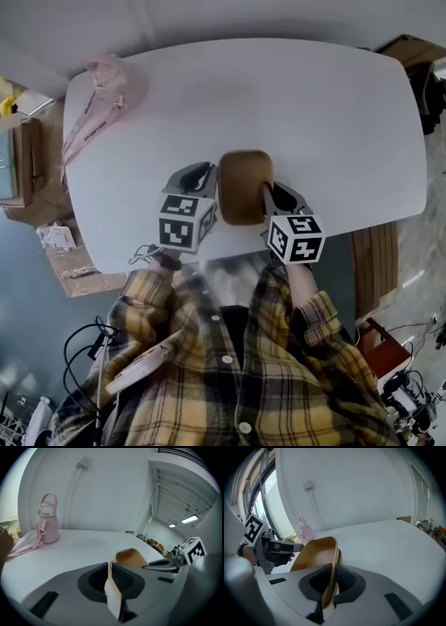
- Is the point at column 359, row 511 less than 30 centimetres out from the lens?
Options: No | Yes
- No
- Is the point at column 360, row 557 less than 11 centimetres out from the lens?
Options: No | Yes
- No
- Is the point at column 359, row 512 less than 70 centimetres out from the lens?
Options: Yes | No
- Yes
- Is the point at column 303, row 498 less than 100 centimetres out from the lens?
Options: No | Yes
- Yes
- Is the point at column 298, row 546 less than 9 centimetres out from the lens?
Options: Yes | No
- No
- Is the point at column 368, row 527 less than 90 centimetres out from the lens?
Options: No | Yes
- Yes
